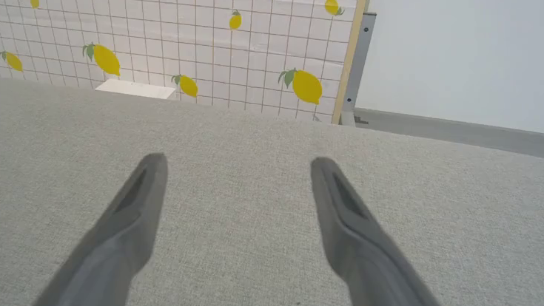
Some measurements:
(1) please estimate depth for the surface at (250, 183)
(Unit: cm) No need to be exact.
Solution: 36 centimeters
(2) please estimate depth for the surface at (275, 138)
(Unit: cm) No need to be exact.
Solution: 44 centimeters
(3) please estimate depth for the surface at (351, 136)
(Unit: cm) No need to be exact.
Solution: 47 centimeters
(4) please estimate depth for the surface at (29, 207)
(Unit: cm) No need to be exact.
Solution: 30 centimeters
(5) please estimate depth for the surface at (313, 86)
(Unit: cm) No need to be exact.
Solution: 98 centimeters
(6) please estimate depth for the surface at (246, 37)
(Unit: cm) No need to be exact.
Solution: 93 centimeters
